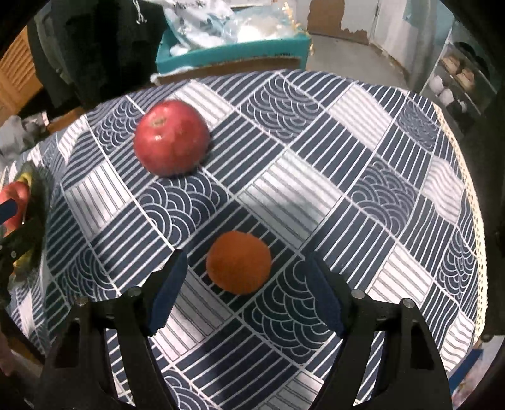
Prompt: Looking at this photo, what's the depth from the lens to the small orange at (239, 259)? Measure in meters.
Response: ~0.119m

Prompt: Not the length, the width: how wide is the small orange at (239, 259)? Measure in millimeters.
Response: ~44mm

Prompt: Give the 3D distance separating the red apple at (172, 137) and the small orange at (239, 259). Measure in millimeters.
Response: ~104mm

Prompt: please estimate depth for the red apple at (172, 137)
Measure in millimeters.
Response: ~139mm

